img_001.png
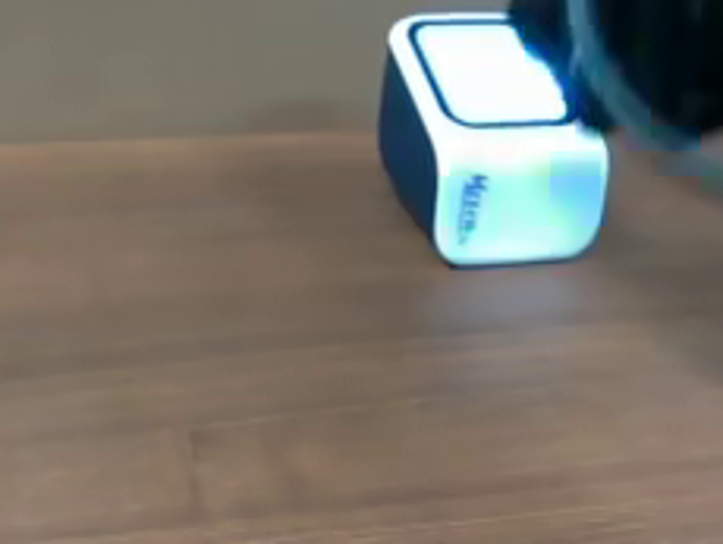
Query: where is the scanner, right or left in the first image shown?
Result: right
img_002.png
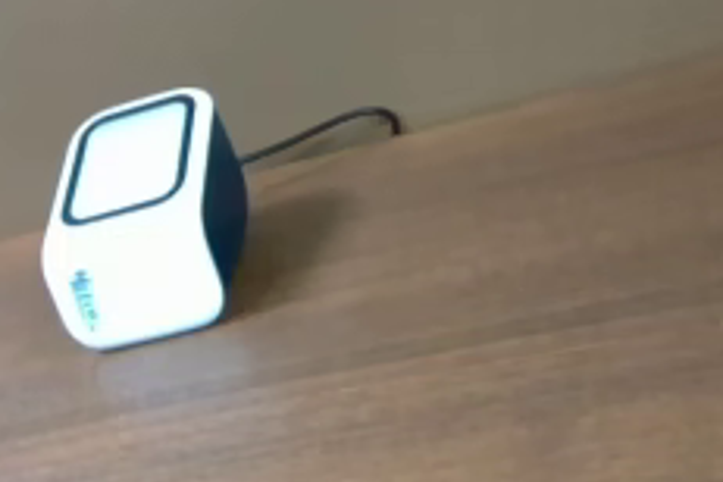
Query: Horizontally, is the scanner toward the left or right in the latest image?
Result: left
